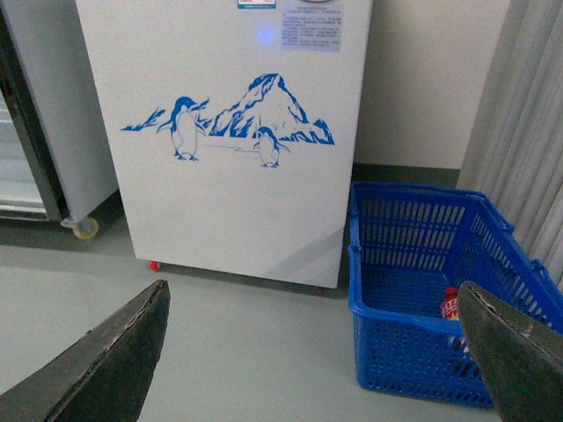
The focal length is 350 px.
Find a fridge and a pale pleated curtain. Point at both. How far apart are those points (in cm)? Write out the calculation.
Fridge: at (237, 175), depth ≈ 71.7 cm
Pale pleated curtain: at (529, 113), depth ≈ 74.8 cm
Difference across the image ≈ 64.0 cm
Depth difference = 74.8 - 71.7 = 3.1 cm
Straight-line distance = √(difference across the image² + depth difference²) = √(64.0² + 3.1²) = 64.1 cm
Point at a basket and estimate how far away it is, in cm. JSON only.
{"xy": [413, 352], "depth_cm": 57.5}
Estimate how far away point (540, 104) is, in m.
0.705
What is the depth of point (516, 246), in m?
0.648
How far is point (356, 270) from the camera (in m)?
0.625
